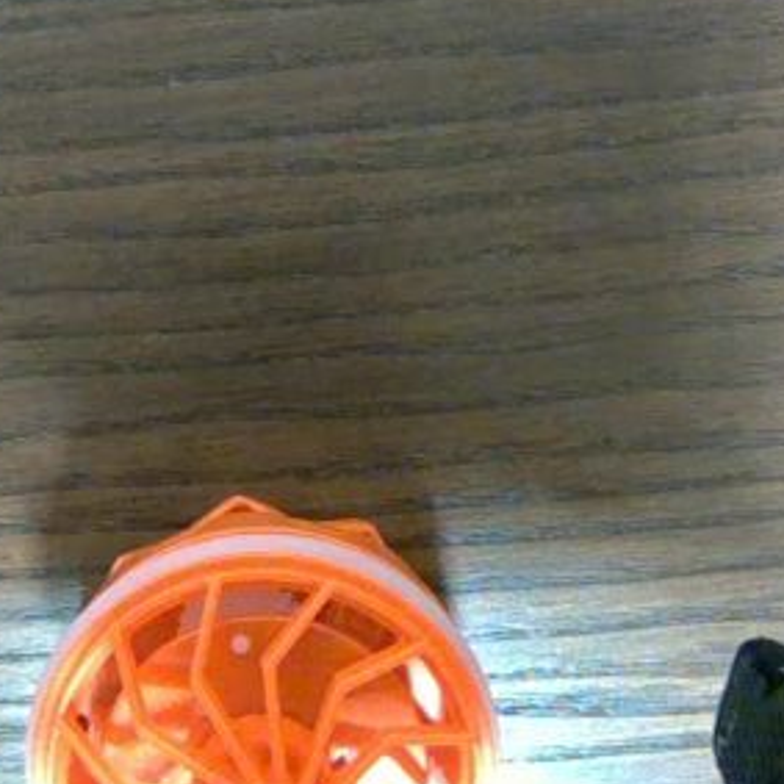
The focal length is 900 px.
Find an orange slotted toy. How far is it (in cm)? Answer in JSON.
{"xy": [264, 718], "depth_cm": 9.3}
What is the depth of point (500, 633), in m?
0.12
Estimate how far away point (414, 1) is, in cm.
11.1
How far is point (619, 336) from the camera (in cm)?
11.6
